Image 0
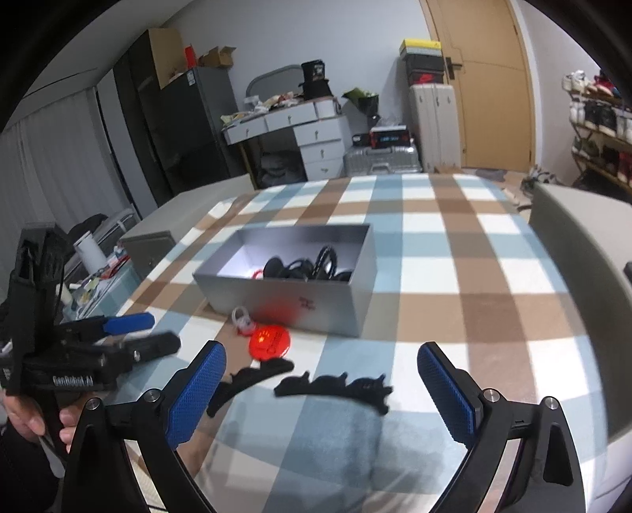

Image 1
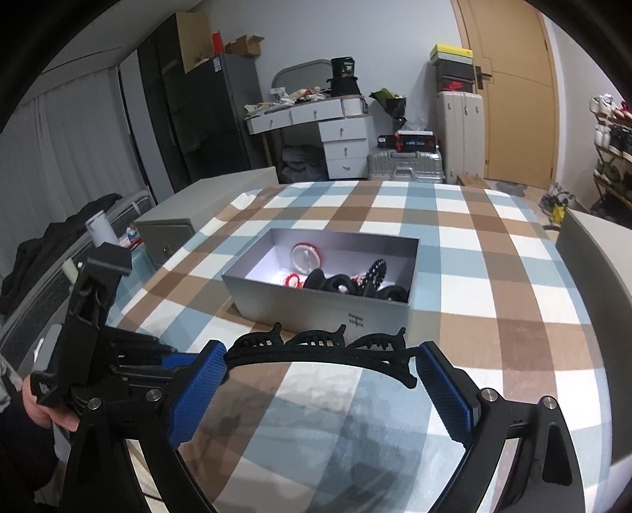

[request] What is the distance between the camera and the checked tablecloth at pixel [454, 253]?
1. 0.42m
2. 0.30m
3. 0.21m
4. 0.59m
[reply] 2. 0.30m
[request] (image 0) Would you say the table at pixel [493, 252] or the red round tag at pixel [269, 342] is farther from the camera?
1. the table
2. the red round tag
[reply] 1. the table
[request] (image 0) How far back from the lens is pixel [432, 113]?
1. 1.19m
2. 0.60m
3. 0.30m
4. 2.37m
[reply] 1. 1.19m
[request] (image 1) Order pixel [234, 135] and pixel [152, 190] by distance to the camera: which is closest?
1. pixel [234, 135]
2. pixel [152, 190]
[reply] 1. pixel [234, 135]
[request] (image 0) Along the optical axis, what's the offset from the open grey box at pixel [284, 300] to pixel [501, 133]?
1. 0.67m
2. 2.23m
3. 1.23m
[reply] 3. 1.23m
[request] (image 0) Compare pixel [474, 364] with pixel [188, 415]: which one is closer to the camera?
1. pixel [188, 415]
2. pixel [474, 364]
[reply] 1. pixel [188, 415]
